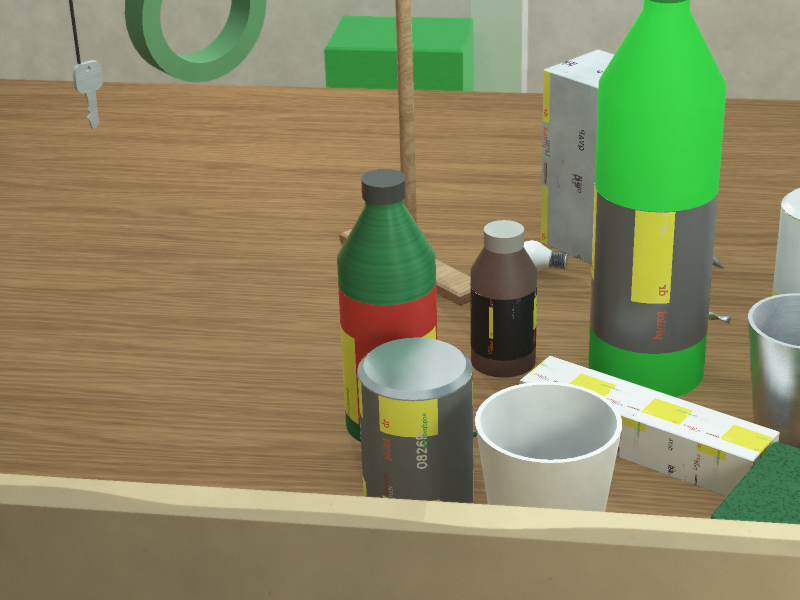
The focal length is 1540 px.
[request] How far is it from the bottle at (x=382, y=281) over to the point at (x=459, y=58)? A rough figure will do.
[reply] My estimate is 191 cm.
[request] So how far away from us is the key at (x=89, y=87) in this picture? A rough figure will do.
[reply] Roughly 106 cm from the viewpoint.
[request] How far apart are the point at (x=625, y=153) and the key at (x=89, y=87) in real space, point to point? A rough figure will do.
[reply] It comes to 37 cm.
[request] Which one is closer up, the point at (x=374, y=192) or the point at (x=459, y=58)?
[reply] the point at (x=374, y=192)
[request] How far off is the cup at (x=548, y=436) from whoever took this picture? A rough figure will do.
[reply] It's roughly 98 cm from the lens.
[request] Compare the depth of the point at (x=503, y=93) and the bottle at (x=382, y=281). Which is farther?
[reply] The point at (x=503, y=93), I'd say.
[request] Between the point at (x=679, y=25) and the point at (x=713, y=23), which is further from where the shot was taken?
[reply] It's the point at (x=713, y=23).
